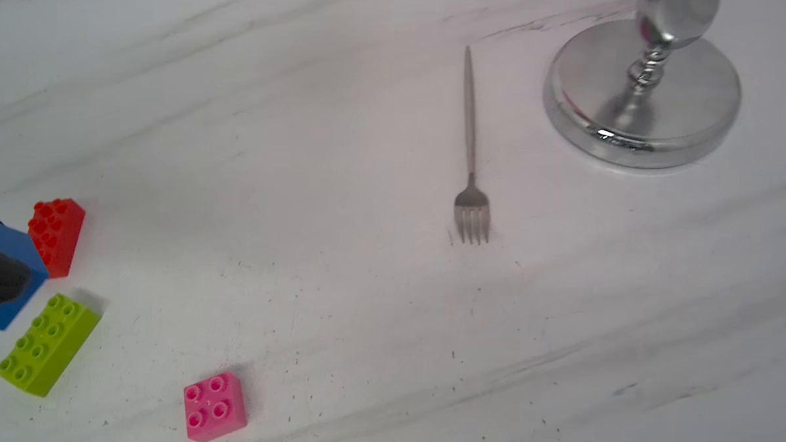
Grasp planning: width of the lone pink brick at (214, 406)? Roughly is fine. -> Looks like 0.04 meters.
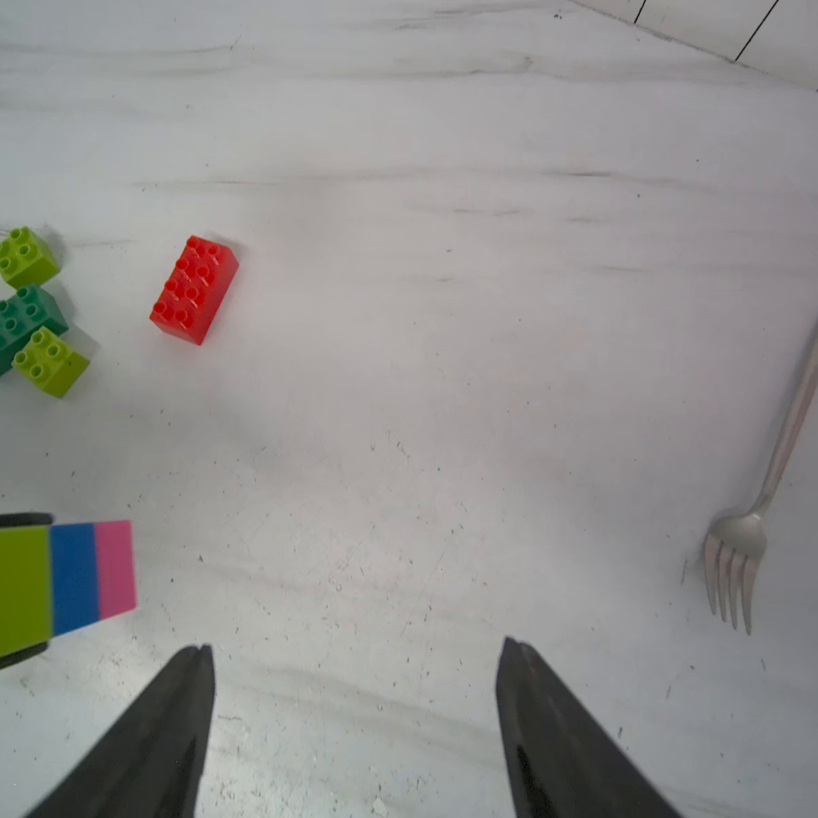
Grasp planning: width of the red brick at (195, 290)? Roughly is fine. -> Looks like 0.04 meters.
